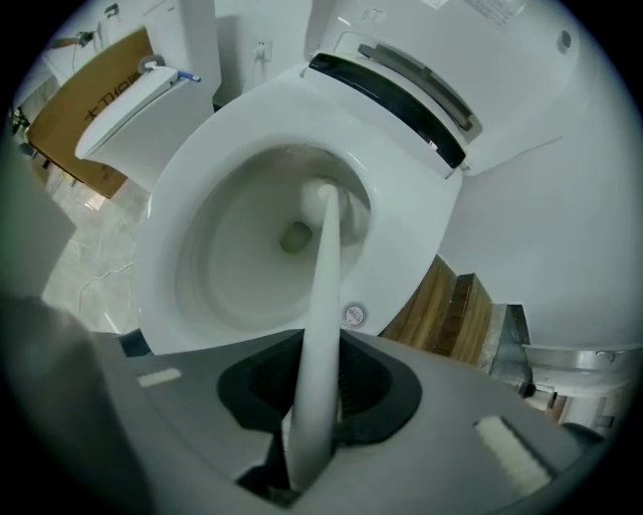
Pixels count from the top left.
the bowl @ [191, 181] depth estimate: 5.2 inches
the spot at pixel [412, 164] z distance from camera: 7.5 inches
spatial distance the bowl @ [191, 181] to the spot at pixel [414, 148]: 11.9 inches
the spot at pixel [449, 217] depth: 7.6 inches
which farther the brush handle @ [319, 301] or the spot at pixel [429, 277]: the spot at pixel [429, 277]
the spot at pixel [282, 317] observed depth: 10.7 inches
